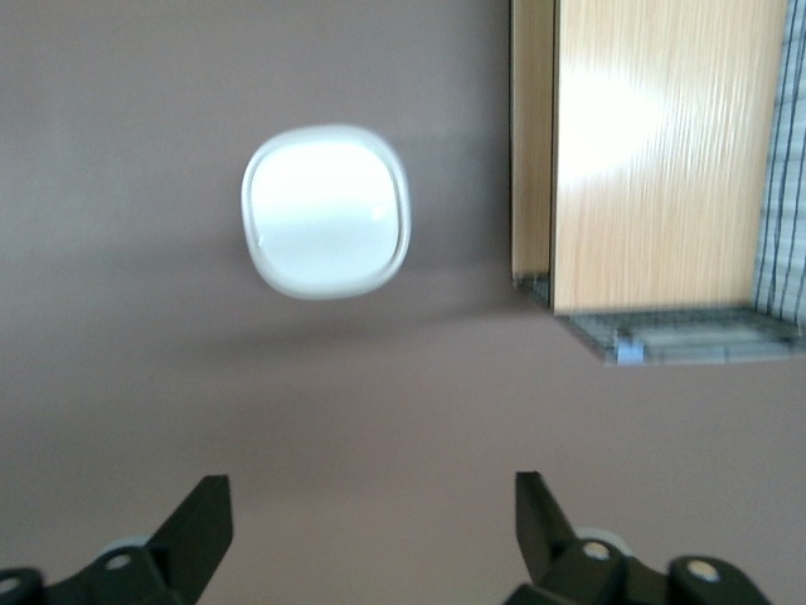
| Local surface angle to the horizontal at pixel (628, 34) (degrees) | 4 deg |
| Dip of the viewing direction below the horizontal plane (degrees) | 76 deg |
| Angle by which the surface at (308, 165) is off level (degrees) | 4 deg |
